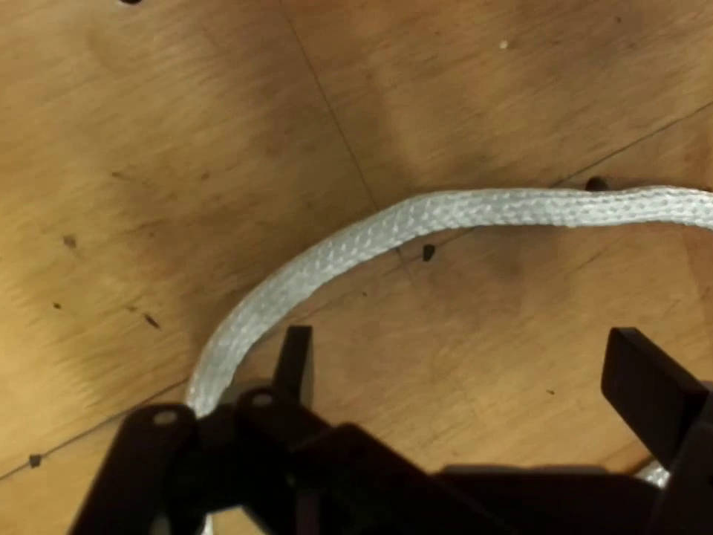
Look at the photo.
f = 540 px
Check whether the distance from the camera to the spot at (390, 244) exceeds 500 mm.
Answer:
No.
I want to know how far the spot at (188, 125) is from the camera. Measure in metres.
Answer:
0.181 m.
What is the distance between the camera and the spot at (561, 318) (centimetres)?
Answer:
22.2 cm.
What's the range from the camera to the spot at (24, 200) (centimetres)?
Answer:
17.7 cm.
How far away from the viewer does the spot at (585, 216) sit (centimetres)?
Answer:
20.5 cm.
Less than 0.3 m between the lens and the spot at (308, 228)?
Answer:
Yes.
